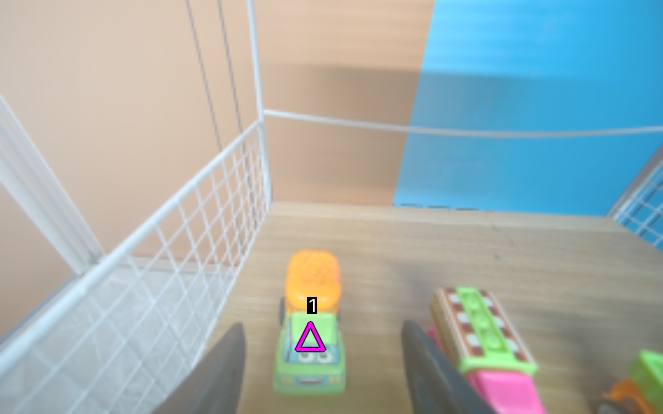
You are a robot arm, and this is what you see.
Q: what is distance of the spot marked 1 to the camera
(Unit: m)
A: 0.090 m
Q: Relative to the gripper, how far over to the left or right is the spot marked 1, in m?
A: 0.004 m to the left
